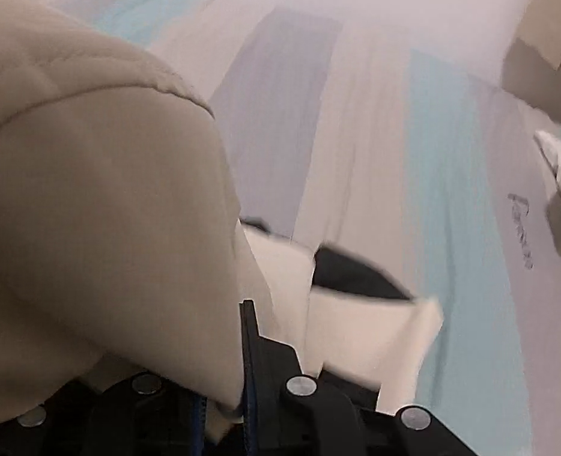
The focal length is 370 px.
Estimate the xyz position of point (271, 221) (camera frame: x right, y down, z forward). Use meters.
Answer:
(-0.008, -0.006, 0.343)

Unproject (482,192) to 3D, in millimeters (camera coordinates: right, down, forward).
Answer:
(301, -51, 492)

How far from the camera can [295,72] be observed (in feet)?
1.79

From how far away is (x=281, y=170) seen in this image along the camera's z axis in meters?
0.40

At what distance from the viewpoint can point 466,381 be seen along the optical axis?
0.935ft

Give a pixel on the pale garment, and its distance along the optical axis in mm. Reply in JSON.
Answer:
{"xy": [368, 330], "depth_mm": 238}

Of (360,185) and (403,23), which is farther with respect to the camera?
(403,23)

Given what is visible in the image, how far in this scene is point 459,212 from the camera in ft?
1.47

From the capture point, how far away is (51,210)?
0.06 m

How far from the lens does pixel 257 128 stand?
43.4 cm

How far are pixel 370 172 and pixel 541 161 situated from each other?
0.45 meters

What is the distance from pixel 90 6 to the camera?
0.58m

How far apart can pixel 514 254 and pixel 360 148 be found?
0.26 m

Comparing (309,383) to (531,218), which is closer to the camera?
(309,383)

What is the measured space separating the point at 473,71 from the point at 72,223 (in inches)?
37.68

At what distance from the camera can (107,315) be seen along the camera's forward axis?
6.6cm

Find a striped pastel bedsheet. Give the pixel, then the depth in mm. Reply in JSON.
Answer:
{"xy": [428, 168], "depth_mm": 484}

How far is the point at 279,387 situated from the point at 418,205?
394 millimetres
